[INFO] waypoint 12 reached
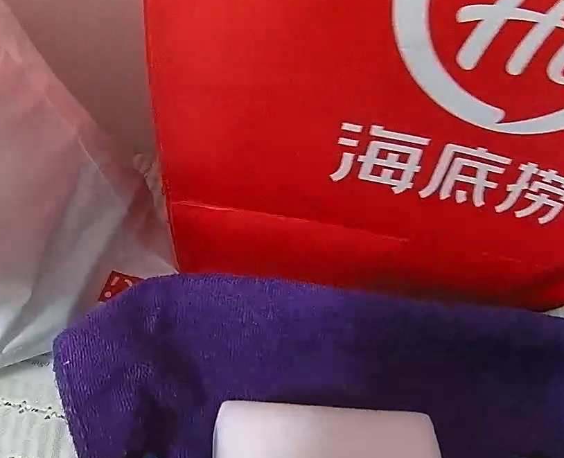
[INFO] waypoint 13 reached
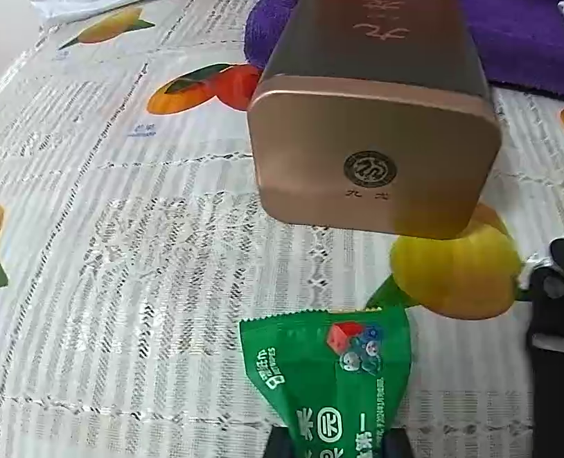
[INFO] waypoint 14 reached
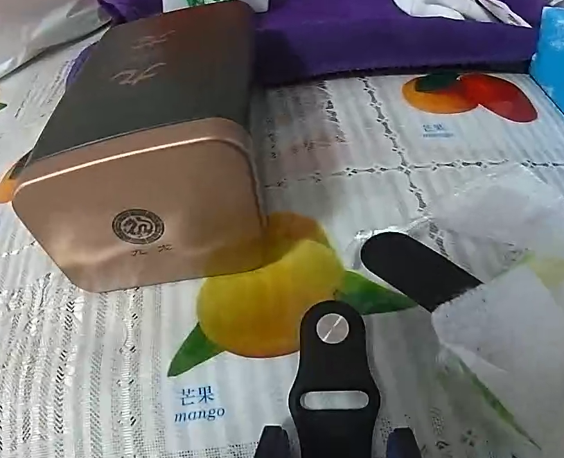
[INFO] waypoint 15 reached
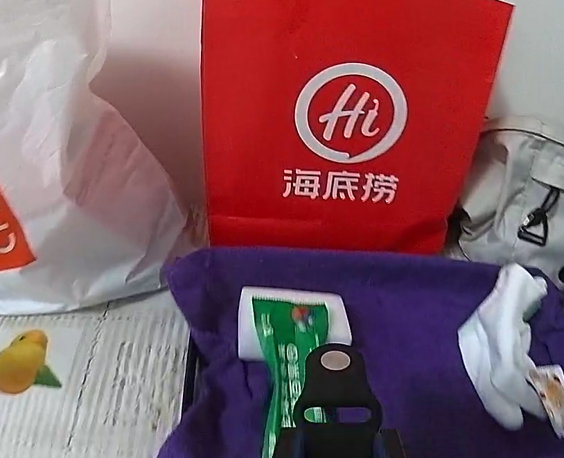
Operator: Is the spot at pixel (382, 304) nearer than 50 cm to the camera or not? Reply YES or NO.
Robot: YES.
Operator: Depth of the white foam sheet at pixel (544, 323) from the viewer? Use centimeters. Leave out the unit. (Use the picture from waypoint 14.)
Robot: 9.4
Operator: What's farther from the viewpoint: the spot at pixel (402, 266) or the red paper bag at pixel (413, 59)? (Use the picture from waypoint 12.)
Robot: spot at pixel (402, 266)
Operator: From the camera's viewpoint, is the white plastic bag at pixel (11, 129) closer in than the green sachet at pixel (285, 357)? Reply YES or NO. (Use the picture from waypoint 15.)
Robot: YES.
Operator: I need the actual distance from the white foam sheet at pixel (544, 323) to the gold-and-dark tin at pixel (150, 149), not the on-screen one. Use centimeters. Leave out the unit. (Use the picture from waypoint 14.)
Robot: 11.7
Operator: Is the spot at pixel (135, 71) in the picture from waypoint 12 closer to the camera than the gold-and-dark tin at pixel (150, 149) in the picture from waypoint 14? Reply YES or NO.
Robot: NO.
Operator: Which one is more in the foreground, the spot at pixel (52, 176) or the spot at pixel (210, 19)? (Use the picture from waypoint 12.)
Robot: spot at pixel (210, 19)
